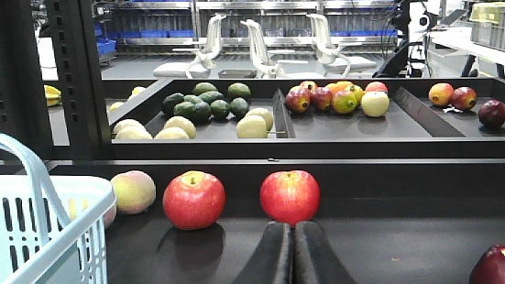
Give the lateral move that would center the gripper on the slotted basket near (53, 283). left by 22.3 cm
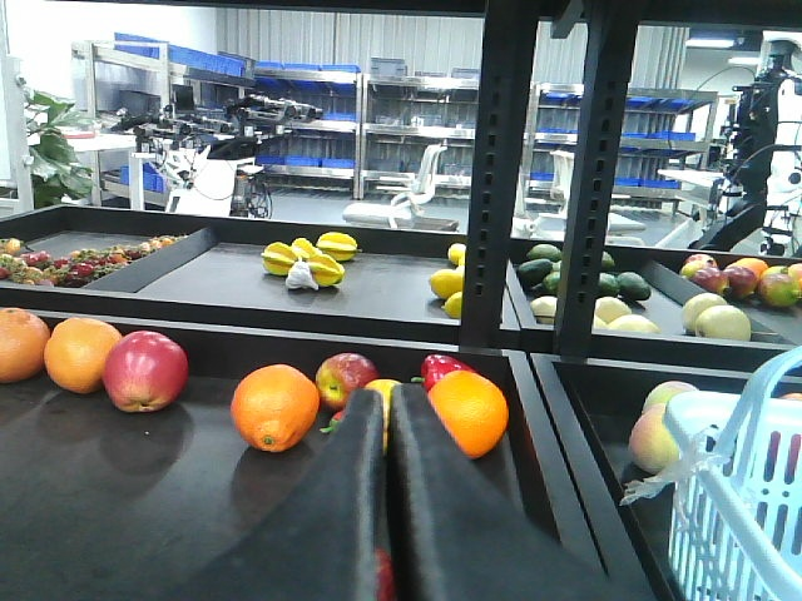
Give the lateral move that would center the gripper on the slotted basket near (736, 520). right by 20.9 cm
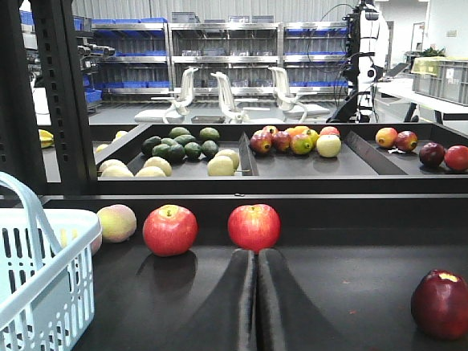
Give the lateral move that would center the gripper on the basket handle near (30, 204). left by 21.7 cm
